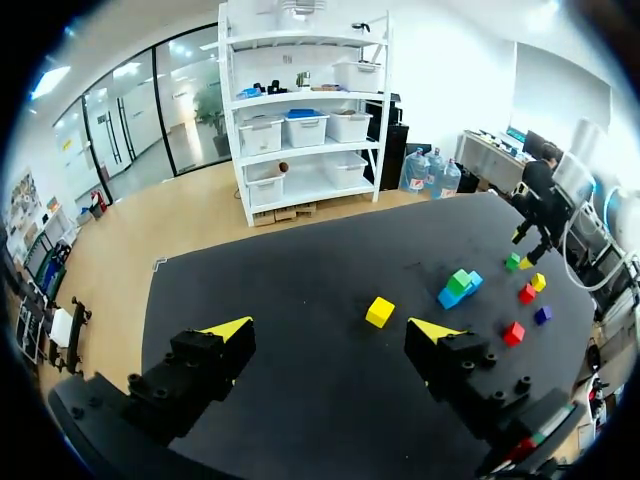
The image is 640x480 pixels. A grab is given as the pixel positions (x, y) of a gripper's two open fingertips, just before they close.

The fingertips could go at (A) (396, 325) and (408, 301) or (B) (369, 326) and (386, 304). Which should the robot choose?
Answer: B

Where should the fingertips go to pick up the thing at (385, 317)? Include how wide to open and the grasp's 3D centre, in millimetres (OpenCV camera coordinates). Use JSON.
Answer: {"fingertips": [[364, 307], [393, 323]], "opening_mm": 52, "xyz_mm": [76, 109, 305]}

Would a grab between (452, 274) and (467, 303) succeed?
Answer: Yes

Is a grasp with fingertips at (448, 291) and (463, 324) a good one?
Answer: No

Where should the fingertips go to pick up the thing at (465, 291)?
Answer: [[450, 272], [472, 297]]

